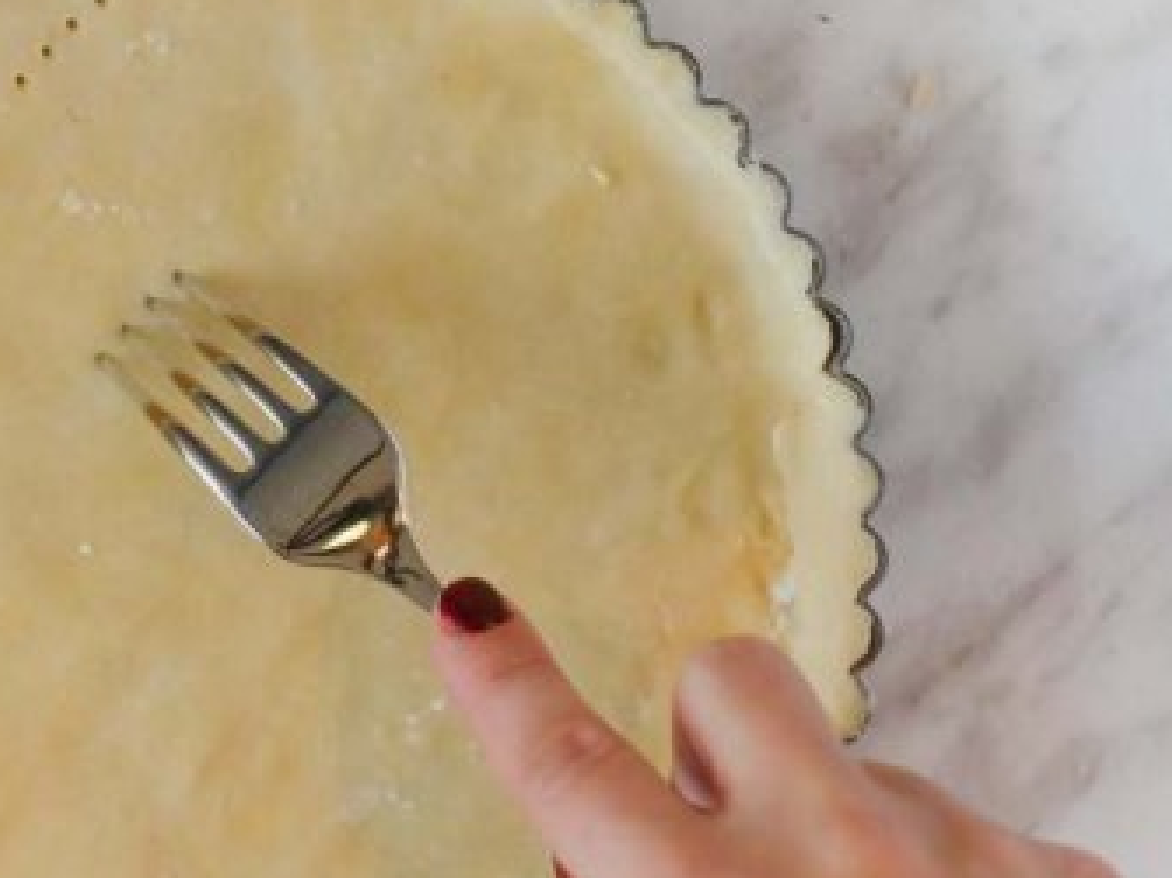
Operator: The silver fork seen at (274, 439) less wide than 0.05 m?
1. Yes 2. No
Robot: 1
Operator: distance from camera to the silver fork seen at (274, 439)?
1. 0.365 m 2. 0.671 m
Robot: 2
